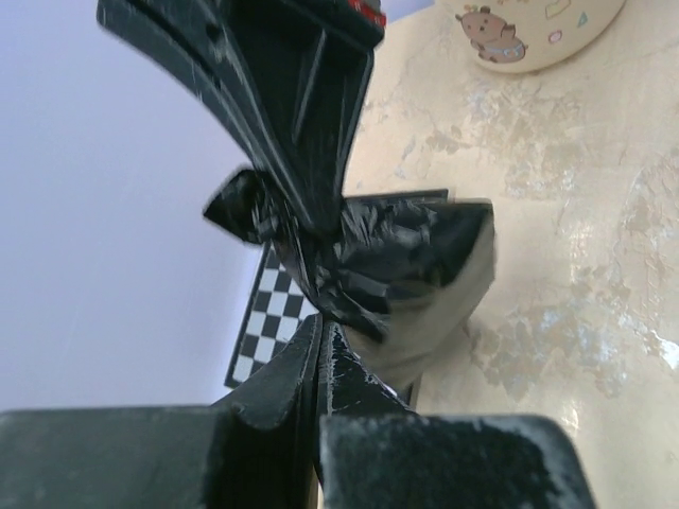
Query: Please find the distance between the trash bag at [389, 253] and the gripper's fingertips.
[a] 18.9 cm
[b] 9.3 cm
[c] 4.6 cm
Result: [c]
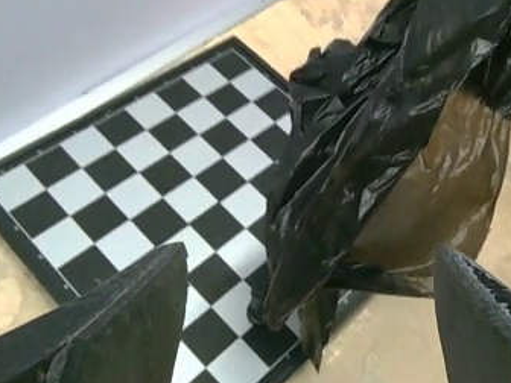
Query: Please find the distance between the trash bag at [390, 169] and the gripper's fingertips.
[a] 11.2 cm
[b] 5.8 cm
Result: [a]
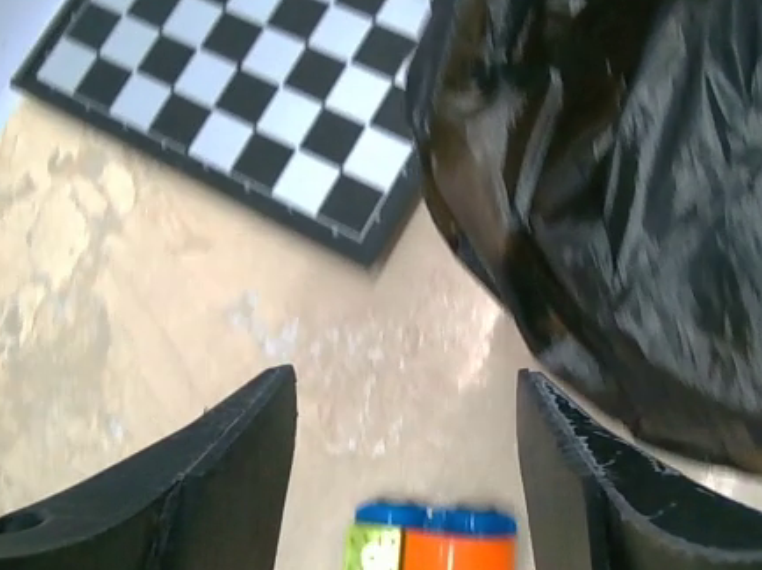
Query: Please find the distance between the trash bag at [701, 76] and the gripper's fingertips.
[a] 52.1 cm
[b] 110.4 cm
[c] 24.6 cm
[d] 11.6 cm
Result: [d]
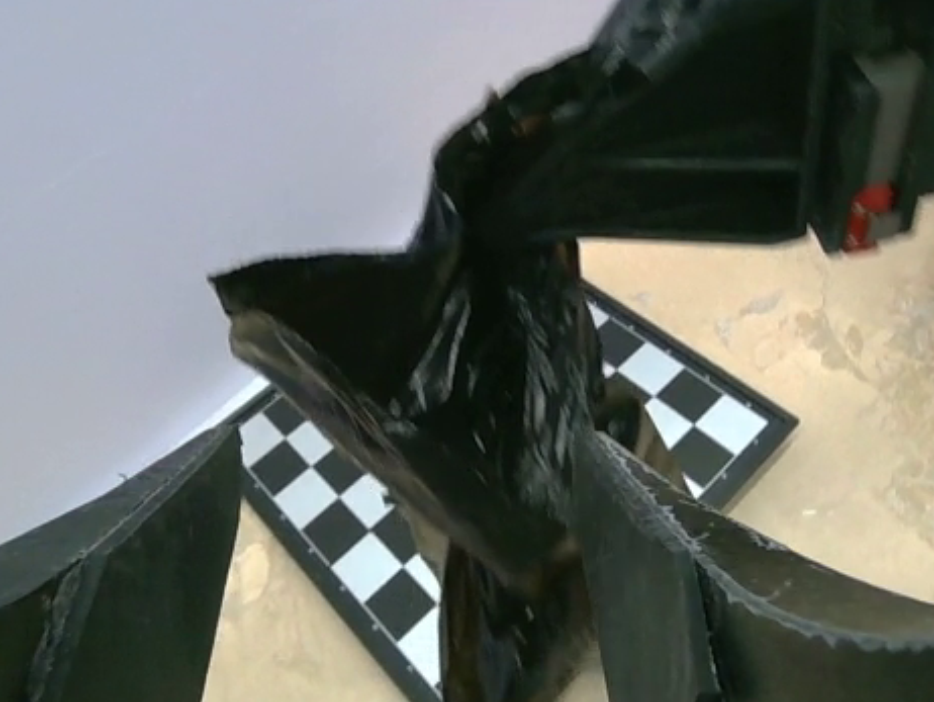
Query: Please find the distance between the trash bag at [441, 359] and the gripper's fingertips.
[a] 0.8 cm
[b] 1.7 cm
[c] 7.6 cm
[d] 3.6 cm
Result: [d]
